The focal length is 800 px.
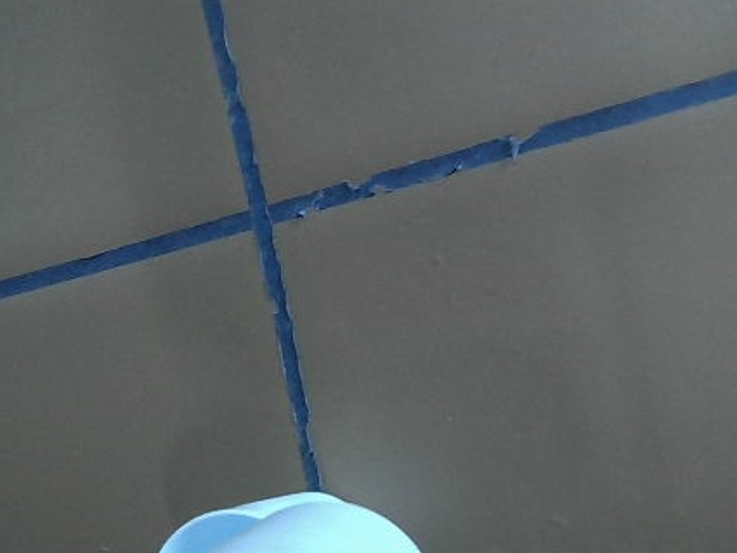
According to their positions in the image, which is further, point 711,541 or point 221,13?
point 221,13

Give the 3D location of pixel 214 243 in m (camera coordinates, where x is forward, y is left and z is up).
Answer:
(0.397, 0.076, 0.016)

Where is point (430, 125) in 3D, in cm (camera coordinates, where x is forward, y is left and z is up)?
(36.8, -2.9, 6.9)

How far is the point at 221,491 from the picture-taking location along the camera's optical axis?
0.39 m

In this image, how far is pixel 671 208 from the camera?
0.34 metres

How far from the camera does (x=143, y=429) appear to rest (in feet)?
1.33

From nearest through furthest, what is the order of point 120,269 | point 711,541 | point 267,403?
1. point 711,541
2. point 267,403
3. point 120,269

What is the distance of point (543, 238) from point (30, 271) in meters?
0.27

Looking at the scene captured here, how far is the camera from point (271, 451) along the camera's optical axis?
0.38 metres

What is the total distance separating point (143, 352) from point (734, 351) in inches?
10.88

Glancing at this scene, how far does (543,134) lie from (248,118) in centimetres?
14.2

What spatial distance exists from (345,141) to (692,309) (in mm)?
172

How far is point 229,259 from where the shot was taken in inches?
15.53

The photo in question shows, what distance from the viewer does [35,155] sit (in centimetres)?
43.0

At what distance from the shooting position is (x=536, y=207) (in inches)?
13.86

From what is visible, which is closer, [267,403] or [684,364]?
[684,364]

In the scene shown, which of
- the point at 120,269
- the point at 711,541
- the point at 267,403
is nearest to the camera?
the point at 711,541

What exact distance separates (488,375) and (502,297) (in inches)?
1.39

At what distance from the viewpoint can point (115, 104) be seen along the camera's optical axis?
1.368 ft

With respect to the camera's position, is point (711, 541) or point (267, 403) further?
point (267, 403)

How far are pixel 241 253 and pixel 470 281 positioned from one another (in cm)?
11.3

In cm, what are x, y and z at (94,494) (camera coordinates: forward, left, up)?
(41.1, 14.0, -11.2)

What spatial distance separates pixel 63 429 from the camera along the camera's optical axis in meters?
0.42
